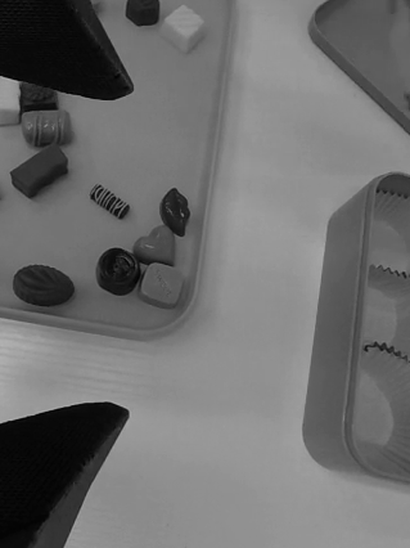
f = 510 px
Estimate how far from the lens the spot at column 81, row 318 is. The estimated depth of the spot at column 81, row 318 from the camera is 0.309 metres.
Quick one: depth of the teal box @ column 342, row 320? The range from the camera to the teal box @ column 342, row 320 is 0.313 metres.
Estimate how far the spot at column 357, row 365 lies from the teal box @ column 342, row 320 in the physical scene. The vector from the teal box @ column 342, row 320 to the spot at column 357, row 365 has a length of 0.034 metres.
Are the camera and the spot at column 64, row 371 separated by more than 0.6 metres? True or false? False.
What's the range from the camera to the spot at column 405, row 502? Along the camera's viewing axis, the spot at column 405, row 502 is 0.328 metres out.
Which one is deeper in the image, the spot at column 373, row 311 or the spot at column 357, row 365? Between the spot at column 357, row 365 and the spot at column 373, row 311, the object deeper in the scene is the spot at column 373, row 311.
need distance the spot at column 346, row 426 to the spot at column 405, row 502 distance from the spot at column 346, row 426 to the spot at column 405, row 502 is roughly 0.091 metres
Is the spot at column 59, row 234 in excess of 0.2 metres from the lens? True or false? True.
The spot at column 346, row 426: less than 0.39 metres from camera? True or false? True.
